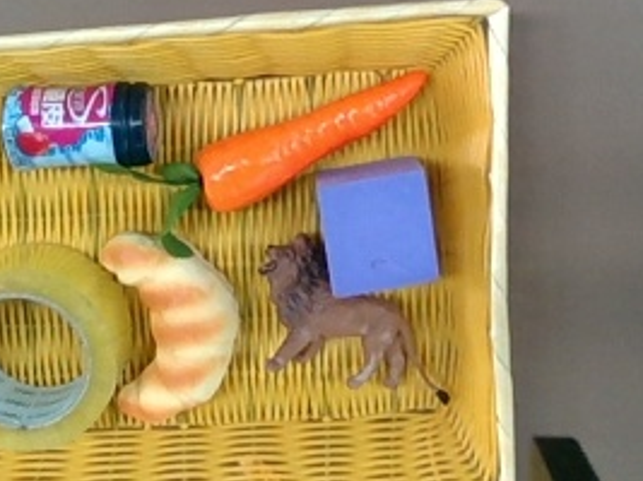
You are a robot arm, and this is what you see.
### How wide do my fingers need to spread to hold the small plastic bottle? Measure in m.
Looks like 0.043 m.

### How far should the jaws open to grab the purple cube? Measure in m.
It measures about 0.057 m.

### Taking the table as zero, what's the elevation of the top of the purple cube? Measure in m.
It reaches 0.064 m.

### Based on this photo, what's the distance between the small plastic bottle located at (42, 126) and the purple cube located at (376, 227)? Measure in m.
Roughly 0.191 m in a straight line.

